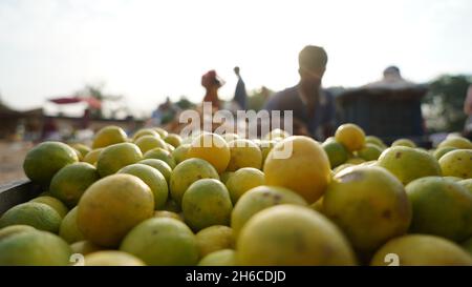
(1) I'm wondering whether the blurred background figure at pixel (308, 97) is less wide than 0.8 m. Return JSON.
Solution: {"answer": true}
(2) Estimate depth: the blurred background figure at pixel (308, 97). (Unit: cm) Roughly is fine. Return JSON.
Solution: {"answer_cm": 310}
